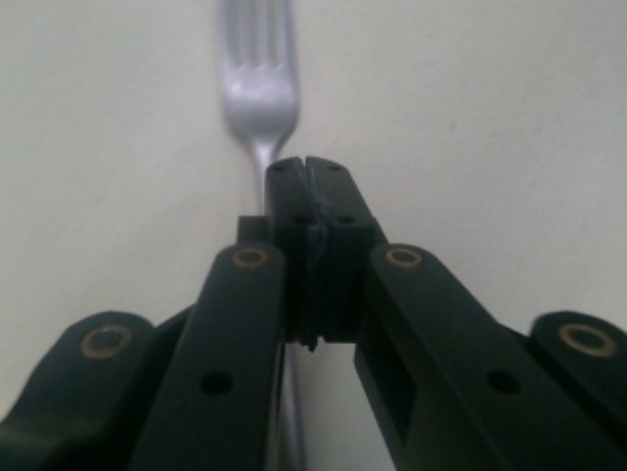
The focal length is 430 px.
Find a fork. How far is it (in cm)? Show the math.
Location: (261, 99)
Edge pixels: (224, 97), (298, 96)
Apparent size = √((298 - 224)² + (97 - 96)²) = 74 px
Physical size ≈ 2.3 cm
Depth = focal length × physical size / apparent size = 430 × 2.3 / 74 = 13.4 cm
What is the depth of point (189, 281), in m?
0.126
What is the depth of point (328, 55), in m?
0.136
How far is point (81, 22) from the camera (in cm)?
12.8
